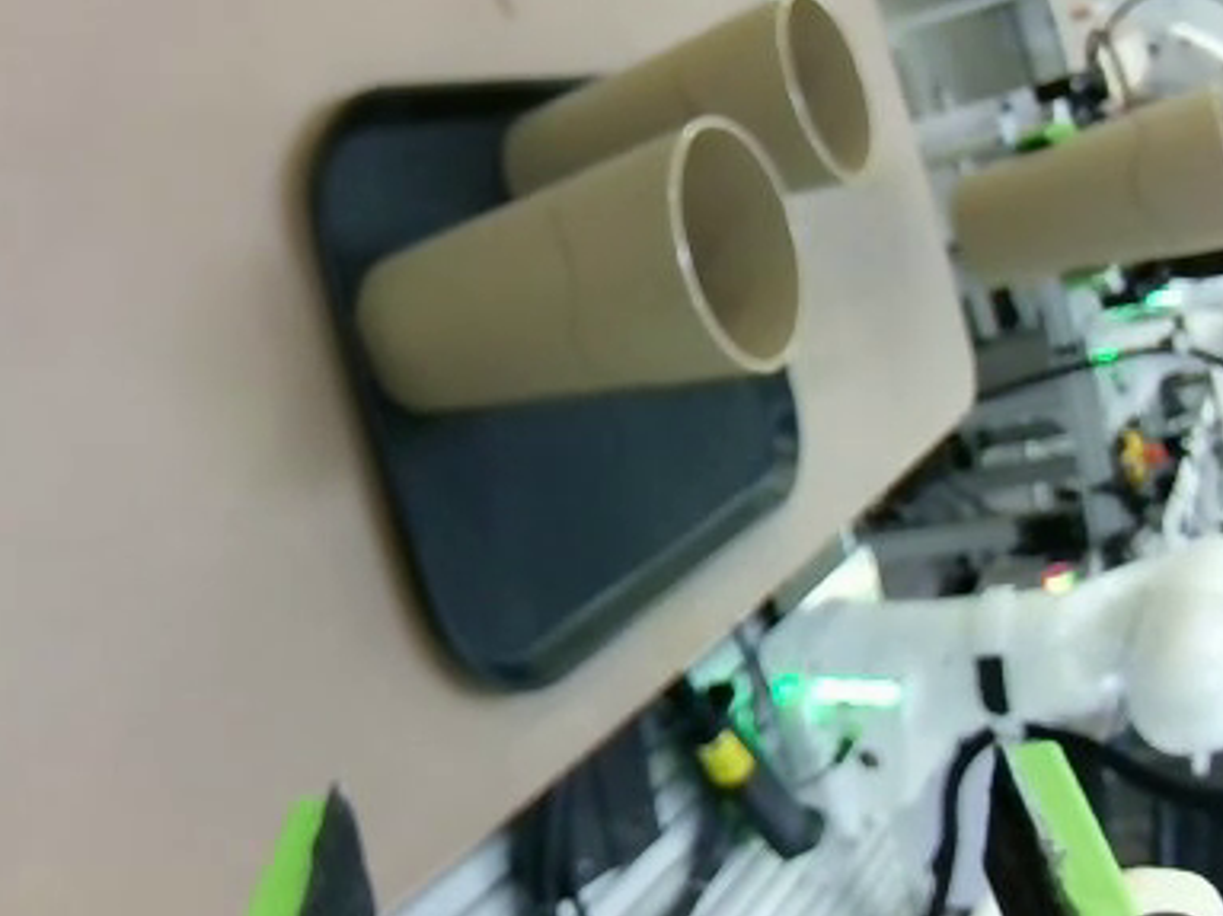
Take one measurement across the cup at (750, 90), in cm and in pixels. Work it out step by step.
True size ≈ 13.3 cm
Edge pixels: (571, 94), (865, 88)
Apparent size = √((865 - 571)² + (94 - 88)²) = 294 px
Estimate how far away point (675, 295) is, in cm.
35.2
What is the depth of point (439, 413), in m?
0.475
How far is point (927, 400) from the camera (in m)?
0.933
